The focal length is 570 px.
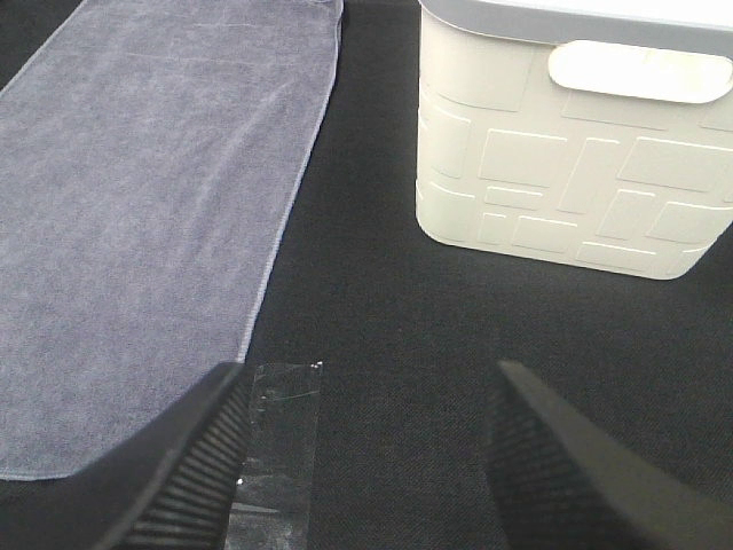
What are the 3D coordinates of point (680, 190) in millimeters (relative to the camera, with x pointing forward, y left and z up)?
(361, -196, 40)

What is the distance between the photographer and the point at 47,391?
0.370 m

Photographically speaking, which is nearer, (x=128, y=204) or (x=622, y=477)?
(x=622, y=477)

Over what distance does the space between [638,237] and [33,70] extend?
1.917ft

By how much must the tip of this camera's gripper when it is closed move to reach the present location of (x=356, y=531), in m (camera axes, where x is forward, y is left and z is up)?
(0.201, 0.006, -0.123)

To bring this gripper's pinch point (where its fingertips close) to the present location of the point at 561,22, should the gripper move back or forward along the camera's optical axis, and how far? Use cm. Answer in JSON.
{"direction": "forward", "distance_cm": 16.6}

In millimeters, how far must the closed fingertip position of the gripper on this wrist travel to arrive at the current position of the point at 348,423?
252

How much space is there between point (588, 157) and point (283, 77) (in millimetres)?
348

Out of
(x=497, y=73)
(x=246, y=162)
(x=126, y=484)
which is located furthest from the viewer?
(x=246, y=162)

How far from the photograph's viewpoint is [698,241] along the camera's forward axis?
39.4cm

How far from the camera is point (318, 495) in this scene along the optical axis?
0.333 metres

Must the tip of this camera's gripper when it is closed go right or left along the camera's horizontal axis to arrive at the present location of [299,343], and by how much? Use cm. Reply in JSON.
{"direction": "left", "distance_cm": 4.7}

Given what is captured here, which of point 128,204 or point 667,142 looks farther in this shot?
point 128,204

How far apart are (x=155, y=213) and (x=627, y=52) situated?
359 millimetres

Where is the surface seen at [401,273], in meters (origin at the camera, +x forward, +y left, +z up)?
(0.437, -0.027, -0.014)

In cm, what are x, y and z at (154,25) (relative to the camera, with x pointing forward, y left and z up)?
(64.5, 23.7, 25.5)

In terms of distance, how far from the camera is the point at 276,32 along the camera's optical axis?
64.4 centimetres

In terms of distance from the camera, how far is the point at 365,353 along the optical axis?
15.46 inches

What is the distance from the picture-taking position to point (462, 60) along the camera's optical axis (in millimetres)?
319

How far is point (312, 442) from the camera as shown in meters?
0.352

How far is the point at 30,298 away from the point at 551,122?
0.374 meters

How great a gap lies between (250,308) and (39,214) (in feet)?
0.654

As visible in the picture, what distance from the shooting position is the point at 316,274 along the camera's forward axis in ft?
1.425

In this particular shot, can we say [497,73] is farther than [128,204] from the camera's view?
No

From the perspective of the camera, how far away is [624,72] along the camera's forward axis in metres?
0.295

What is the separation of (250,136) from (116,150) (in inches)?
4.65

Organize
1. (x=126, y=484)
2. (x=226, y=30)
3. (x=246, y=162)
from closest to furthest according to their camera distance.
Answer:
(x=126, y=484) < (x=246, y=162) < (x=226, y=30)
